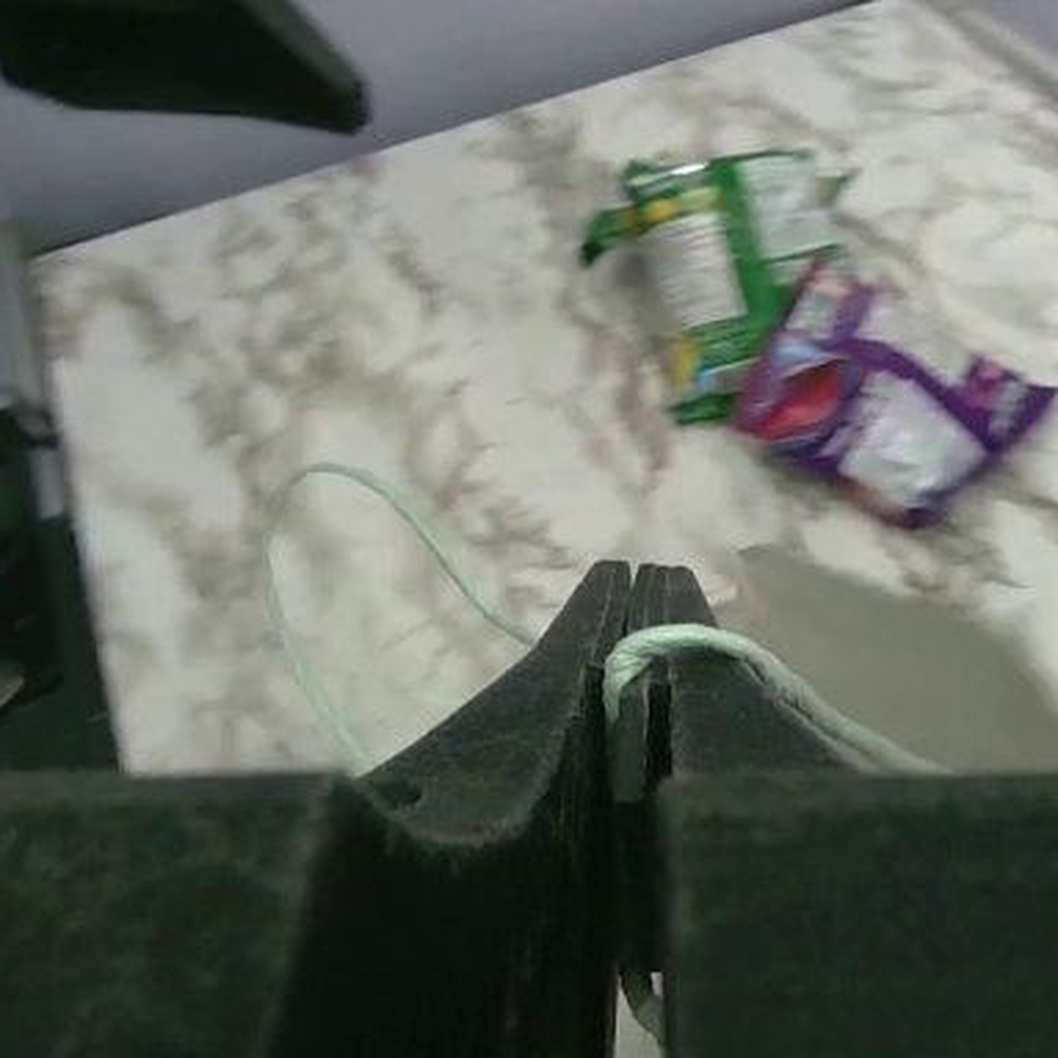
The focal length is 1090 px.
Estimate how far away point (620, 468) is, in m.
0.596
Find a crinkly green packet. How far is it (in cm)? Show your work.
Position in the image: (727, 233)
Endpoints: (627, 197), (783, 311)
Apparent size = √((783 - 627)² + (311 - 197)²) = 193 px
Actual size ≈ 11.0 cm
Distance = focal length · actual size / apparent size = 1090 · 11.0 / 193 = 62.1 cm
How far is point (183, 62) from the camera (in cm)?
23.6
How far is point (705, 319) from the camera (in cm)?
60.0
